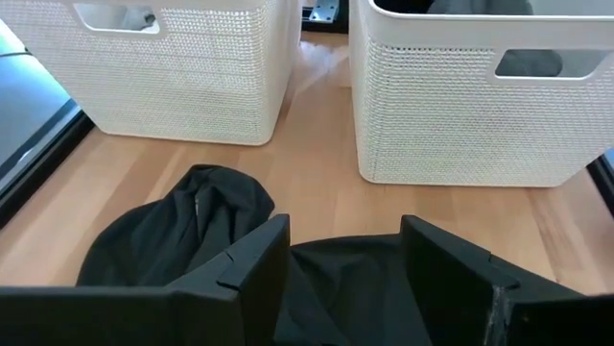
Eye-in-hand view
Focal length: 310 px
Prompt: how far between the point at (512, 185) and the point at (493, 136)
(in cm) Just the number.
Response: 10.4

Prompt: how far between the point at (438, 43) and the point at (70, 115)
(in cm) Just the number.
Response: 50.6

Prompt: how far between the point at (327, 321) and the point at (224, 77)
(in cm) Just the number.
Response: 27.2

Prompt: Which has the larger depth value, the point at (512, 185) or the point at (438, 43)?
Response: point at (512, 185)

Prompt: Is the point at (327, 321) less than 10cm away from where the picture was taken? Write 1 for yes and 0 for no.
Response: 0

Prompt: Could you check which is nearer to the camera, the point at (70, 115) or the point at (493, 136)?
Response: point at (493, 136)

Prompt: Find the distance between the point at (224, 77) and the camera. (in cm) Just the number.
Response: 34.5

Prompt: Let me know the depth of the point at (182, 188). (in cm) Just the number.
Response: 35.2

